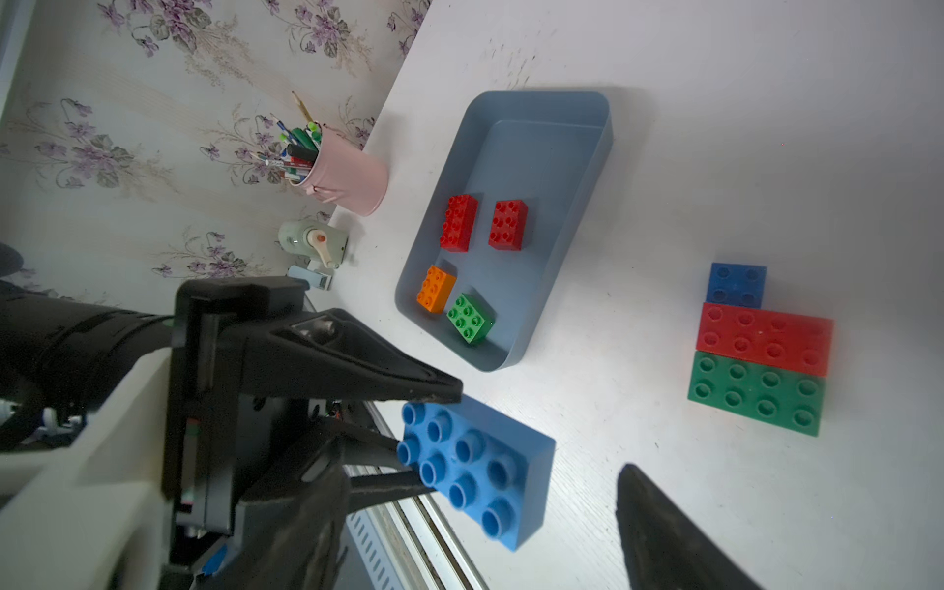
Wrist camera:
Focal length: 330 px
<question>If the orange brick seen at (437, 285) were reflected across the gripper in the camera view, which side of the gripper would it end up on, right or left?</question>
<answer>Right</answer>
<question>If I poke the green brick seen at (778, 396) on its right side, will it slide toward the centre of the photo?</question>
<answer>Yes</answer>
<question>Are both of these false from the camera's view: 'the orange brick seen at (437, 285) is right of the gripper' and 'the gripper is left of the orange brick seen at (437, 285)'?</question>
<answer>Yes</answer>
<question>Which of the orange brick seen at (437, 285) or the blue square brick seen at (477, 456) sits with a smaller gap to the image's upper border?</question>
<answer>The orange brick</answer>
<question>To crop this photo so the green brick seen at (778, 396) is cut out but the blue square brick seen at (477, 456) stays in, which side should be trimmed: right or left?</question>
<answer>Right</answer>
